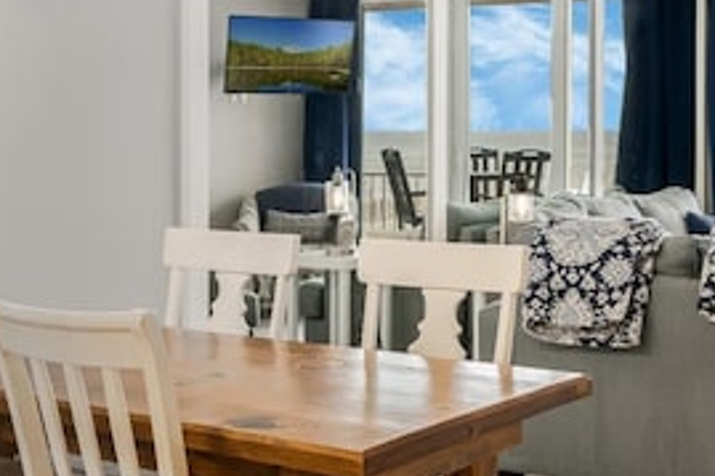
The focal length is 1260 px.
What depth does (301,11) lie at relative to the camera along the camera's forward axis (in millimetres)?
4686

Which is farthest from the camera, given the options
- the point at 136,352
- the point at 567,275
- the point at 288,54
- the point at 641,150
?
the point at 641,150

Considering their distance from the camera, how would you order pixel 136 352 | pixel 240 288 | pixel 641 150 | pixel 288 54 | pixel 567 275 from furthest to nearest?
pixel 641 150 > pixel 288 54 > pixel 567 275 > pixel 240 288 > pixel 136 352

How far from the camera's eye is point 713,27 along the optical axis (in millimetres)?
7725

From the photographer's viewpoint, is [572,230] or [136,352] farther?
[572,230]

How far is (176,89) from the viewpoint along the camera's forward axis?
4373 mm

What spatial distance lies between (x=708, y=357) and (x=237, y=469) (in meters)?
1.94

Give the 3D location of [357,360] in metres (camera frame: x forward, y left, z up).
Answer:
(2.77, 0.00, -0.26)

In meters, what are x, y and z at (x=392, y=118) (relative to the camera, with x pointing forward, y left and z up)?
(5.25, -0.15, 0.50)

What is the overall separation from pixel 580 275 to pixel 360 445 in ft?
6.63

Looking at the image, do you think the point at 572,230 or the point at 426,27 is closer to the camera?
the point at 572,230

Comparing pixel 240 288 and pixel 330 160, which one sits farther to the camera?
pixel 330 160

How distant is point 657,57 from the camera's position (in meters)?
7.30

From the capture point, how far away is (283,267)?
314cm

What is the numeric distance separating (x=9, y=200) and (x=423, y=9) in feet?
7.16

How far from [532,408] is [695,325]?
1.48 meters

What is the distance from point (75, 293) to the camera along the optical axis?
411 centimetres

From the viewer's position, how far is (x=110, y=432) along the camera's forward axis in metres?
2.28

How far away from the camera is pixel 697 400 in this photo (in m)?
3.70

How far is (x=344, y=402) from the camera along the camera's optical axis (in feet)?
7.53

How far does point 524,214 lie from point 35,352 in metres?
4.18

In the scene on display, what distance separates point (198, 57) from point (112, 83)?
35 cm

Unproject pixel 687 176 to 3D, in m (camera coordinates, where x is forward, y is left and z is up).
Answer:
(7.58, -2.01, 0.37)
